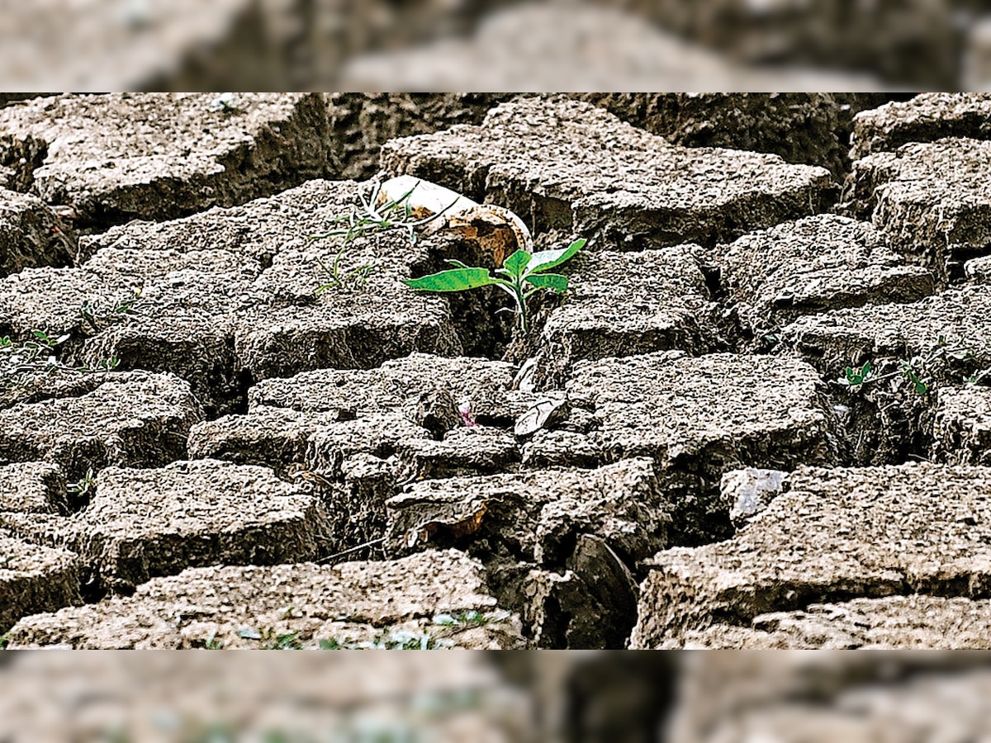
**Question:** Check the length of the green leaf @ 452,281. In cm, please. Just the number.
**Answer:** 3.6

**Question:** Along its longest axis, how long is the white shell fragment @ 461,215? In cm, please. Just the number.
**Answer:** 6.6

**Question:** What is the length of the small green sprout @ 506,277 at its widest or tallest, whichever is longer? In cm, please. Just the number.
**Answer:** 7.0

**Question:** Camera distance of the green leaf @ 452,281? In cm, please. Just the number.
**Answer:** 81.2

